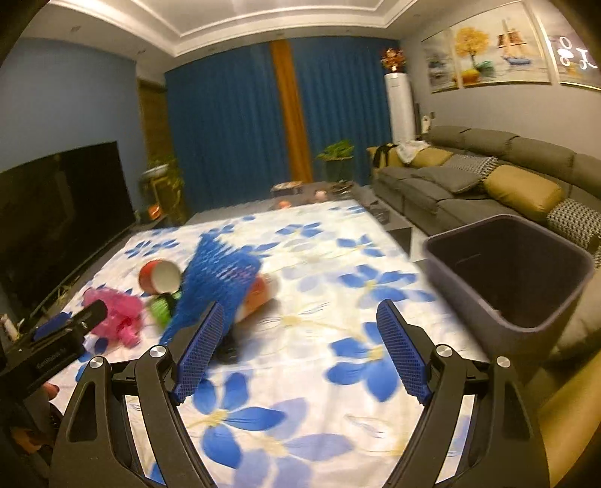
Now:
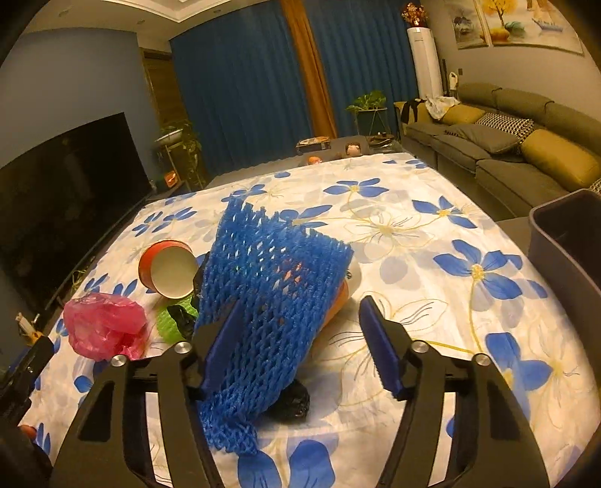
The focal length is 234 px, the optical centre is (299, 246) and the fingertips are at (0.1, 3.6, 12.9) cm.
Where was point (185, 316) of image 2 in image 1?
[174, 299]
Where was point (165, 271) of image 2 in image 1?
[162, 277]
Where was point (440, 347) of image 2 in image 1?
[324, 327]
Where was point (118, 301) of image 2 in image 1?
[125, 294]
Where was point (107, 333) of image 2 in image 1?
[115, 314]
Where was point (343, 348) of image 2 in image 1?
[265, 325]
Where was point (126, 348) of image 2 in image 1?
[126, 326]
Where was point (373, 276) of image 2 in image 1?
[292, 287]
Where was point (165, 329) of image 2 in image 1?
[157, 312]
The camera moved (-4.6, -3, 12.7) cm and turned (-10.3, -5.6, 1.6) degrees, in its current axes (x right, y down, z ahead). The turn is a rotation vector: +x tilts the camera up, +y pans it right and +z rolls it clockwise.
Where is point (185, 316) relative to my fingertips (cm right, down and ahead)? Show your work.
In image 1: (174, 299)
Lens distortion: large, but it has little effect on this depth
Without the rotation = (174, 299) rotated by (10.3, 5.6, -1.6) degrees = (205, 258)
Shift in y = 258 - 316 = -58 px
Pixels from centre = 258 - 246 = 12 px
Depth = (focal length * move down - pixels from centre * move ahead) / shift = (234 * (-3) - 12 * 12.7) / (-58) = (-702 - 152.4) / (-58) = -854.4 / (-58) = 14.7 cm
Right of the camera: about -8.1 cm
Down from the camera: about 5.0 cm
Offset = (right, down, depth) - fingertips = (-8.1, 5.0, 14.7) - (0.1, 3.6, 12.9) = (-8.2, 1.4, 1.8) cm
Between the fingers? no
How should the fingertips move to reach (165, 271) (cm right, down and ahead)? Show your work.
In image 1: (162, 277)
Lens distortion: too large to triangulate
Depth: about 19.4 cm
Right of the camera: about -12.6 cm
Down from the camera: about 2.5 cm
Offset = (right, down, depth) - fingertips = (-12.6, 2.5, 19.4) - (0.1, 3.6, 12.9) = (-12.7, -1.1, 6.5) cm
Between the fingers? no
